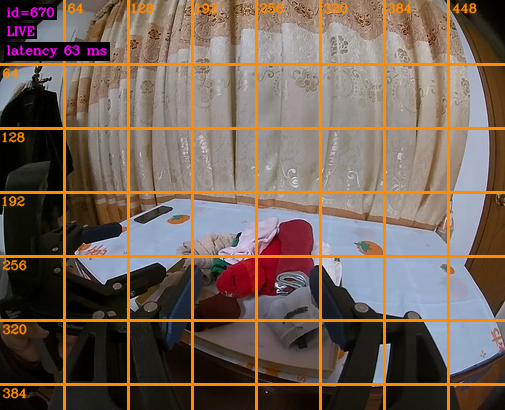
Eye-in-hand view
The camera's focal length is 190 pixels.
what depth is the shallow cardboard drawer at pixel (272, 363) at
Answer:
176 millimeters
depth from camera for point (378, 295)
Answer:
289 millimeters
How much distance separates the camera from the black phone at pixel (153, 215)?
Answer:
684 millimeters
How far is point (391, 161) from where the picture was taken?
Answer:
489 millimeters
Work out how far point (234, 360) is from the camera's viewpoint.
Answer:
198 millimeters
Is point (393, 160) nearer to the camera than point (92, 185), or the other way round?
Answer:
point (393, 160)
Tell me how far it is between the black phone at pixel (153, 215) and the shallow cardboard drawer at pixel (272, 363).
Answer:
678 millimeters
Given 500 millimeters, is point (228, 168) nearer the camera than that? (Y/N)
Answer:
N
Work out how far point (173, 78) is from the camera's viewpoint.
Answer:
612 millimeters
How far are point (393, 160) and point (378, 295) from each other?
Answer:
434 millimeters
